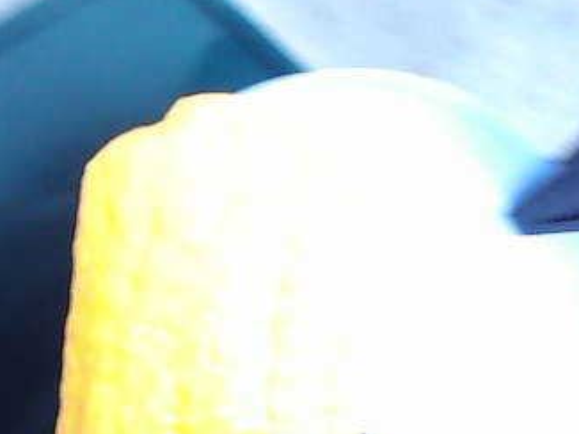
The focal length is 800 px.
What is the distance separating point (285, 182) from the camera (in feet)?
0.315

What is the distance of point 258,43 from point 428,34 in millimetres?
111

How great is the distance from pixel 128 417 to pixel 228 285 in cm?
1.8

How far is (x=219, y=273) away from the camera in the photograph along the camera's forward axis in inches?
3.53

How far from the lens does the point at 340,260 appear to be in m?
0.095

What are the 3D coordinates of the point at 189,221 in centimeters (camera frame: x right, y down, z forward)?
(-1.1, 0.0, 9.1)

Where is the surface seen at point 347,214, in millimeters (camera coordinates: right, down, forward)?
(7, 0, 98)

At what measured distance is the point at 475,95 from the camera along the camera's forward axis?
0.456 meters

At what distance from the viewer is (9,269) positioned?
30.5 centimetres

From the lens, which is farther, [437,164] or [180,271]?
[437,164]

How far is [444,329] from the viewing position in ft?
0.856

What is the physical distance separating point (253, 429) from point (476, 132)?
22.0 centimetres

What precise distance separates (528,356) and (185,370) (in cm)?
19.9

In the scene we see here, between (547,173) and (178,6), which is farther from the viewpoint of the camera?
(178,6)

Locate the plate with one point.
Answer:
[515,370]

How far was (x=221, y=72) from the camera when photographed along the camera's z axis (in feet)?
1.284

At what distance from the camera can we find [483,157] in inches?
11.30

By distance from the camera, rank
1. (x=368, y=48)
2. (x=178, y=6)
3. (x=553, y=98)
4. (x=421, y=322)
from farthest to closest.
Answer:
(x=553, y=98) → (x=368, y=48) → (x=178, y=6) → (x=421, y=322)
